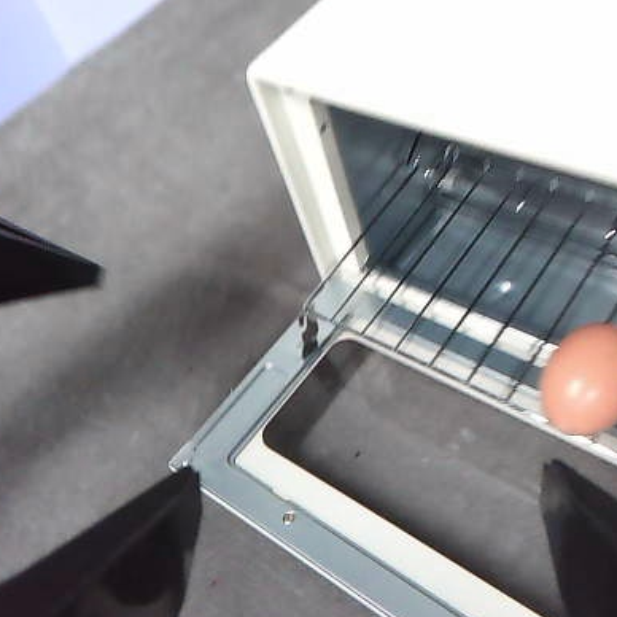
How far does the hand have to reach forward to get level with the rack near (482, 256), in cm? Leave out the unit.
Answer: 37.2
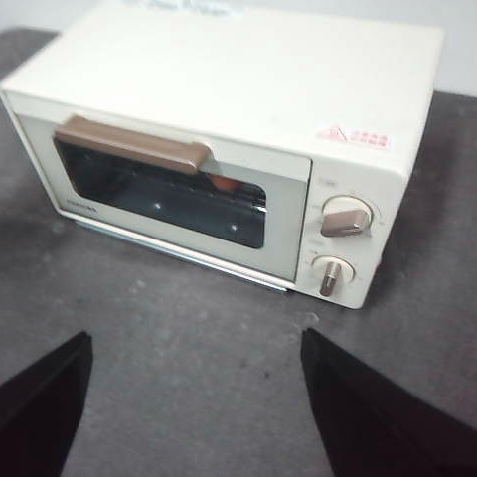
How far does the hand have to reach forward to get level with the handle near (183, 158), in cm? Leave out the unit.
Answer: 23.5
